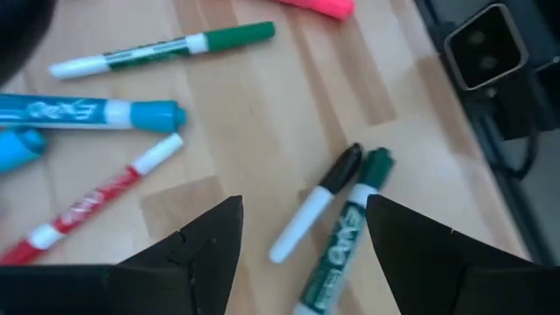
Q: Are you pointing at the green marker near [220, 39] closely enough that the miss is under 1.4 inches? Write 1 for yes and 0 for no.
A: 0
